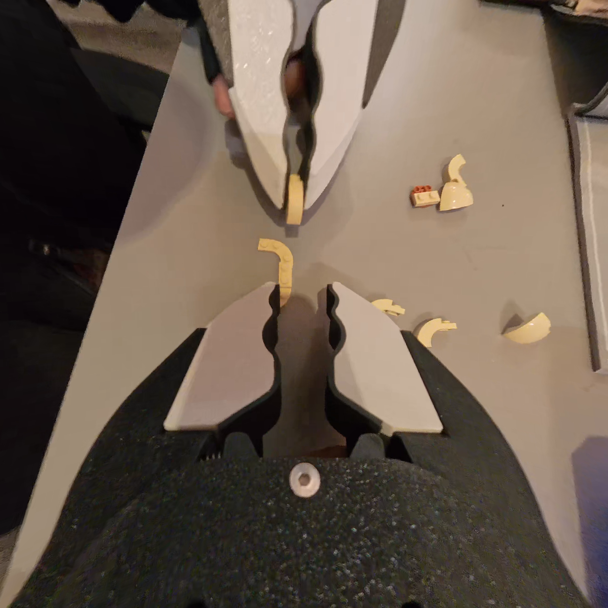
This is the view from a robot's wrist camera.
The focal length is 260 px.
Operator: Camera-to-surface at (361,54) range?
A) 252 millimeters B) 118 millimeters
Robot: B
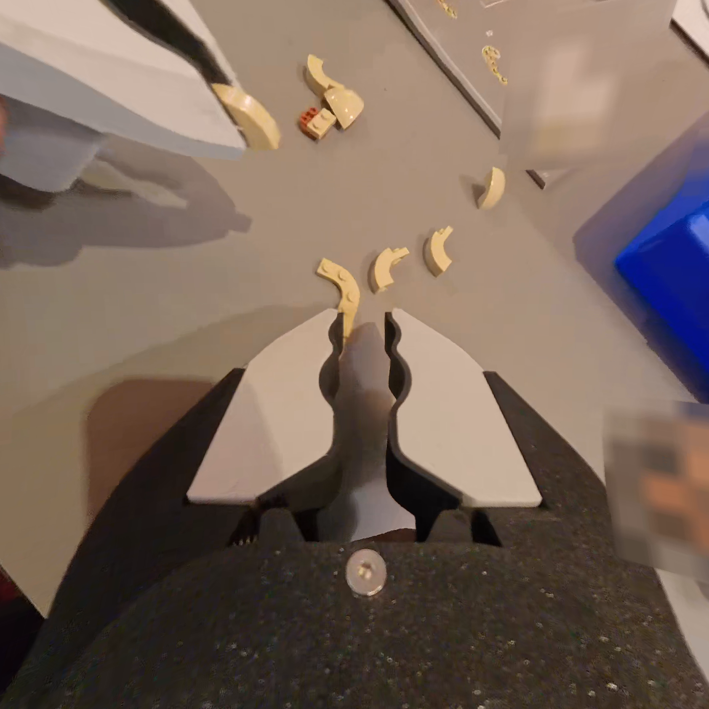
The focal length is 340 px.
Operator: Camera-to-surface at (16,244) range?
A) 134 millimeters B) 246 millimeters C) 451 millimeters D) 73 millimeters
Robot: A
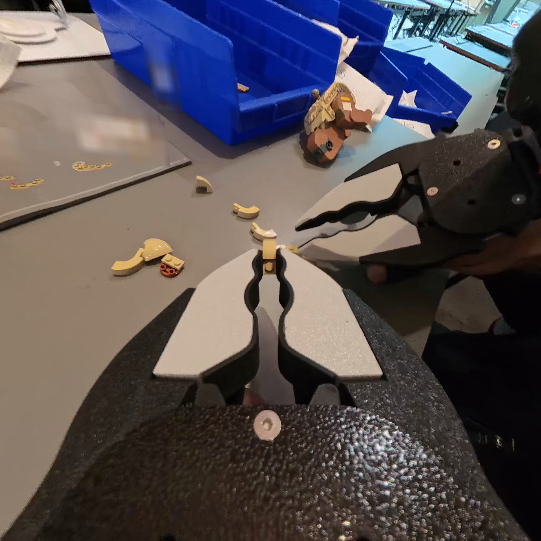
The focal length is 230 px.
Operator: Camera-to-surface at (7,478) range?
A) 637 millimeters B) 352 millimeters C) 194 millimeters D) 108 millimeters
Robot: D
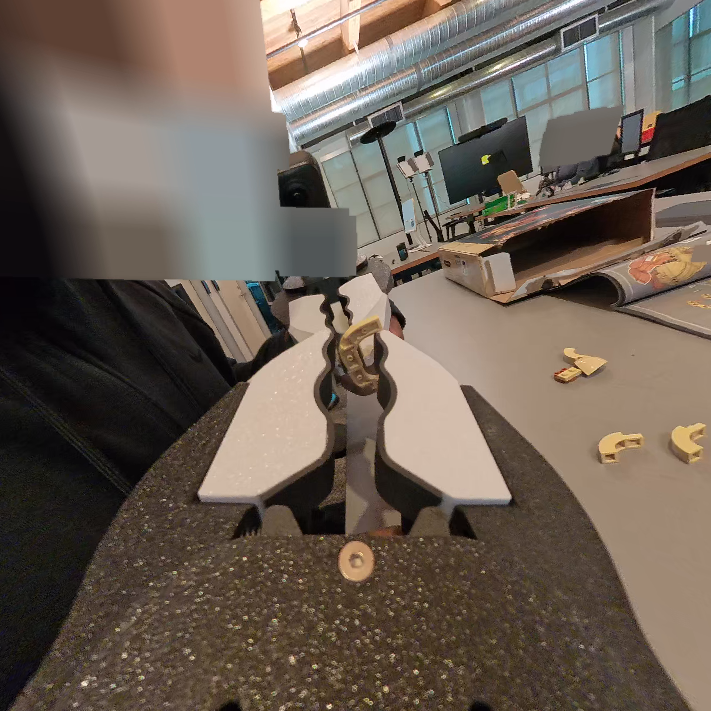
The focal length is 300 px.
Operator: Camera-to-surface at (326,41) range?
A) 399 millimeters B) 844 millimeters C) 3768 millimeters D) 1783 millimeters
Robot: C
